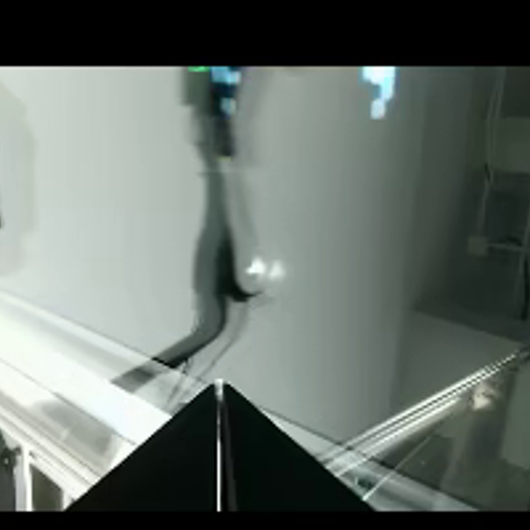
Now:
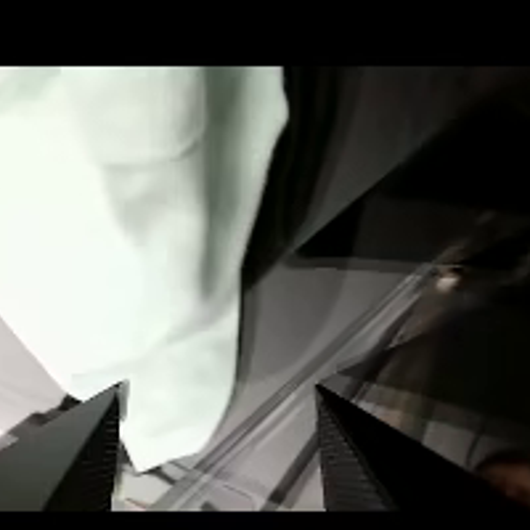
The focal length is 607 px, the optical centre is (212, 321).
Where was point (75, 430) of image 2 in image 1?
on the gripper
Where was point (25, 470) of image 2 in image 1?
on the gripper
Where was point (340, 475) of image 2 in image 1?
on the gripper
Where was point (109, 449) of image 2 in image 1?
on the gripper
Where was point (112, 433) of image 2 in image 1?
on the gripper
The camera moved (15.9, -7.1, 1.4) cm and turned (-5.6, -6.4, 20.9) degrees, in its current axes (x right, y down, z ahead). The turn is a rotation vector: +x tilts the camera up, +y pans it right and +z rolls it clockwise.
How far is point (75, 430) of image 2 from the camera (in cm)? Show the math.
In image 1: it moves with the camera, so can't triangulate
Depth ≈ 15.7 cm
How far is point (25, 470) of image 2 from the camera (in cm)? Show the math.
In image 1: it moves with the camera, so can't triangulate
Depth ≈ 13.4 cm
